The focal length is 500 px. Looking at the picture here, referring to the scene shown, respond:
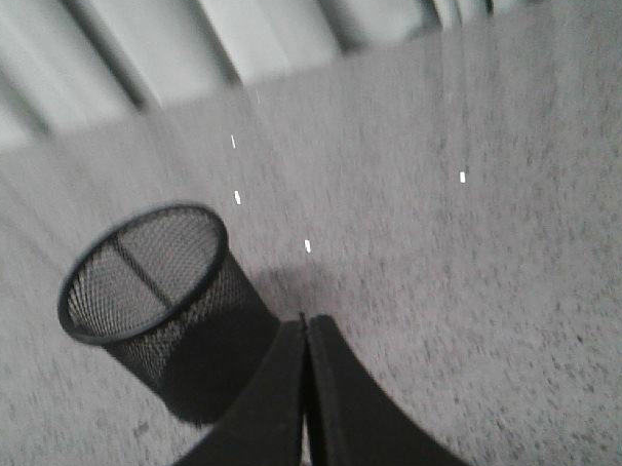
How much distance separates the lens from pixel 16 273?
465mm

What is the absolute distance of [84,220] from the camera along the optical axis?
49.6 centimetres

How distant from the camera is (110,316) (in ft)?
0.907

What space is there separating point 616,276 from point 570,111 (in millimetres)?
152

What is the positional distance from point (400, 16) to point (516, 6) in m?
0.134

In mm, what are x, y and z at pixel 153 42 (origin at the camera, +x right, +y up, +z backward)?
(-189, 228, -599)

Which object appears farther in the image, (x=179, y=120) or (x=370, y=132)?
(x=179, y=120)

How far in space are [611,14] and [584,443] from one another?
1.256ft

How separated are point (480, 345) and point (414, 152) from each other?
0.179 meters

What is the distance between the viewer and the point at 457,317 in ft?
0.909

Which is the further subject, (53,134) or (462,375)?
(53,134)

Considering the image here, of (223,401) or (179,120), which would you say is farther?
(179,120)

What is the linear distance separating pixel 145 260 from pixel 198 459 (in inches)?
9.54

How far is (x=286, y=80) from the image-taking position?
1.866ft

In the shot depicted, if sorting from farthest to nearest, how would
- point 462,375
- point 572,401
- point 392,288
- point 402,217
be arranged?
point 402,217 → point 392,288 → point 462,375 → point 572,401

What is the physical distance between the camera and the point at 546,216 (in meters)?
0.305

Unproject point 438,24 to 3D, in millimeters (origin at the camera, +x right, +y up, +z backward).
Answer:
(144, 236, -566)

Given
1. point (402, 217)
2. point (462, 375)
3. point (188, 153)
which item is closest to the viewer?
point (462, 375)

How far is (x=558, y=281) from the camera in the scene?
0.891 feet

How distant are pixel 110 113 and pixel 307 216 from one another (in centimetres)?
41.9

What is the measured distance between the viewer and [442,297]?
0.289 meters

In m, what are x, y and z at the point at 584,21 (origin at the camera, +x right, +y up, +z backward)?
(0.240, 0.186, -0.442)

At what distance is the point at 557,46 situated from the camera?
42.9 centimetres
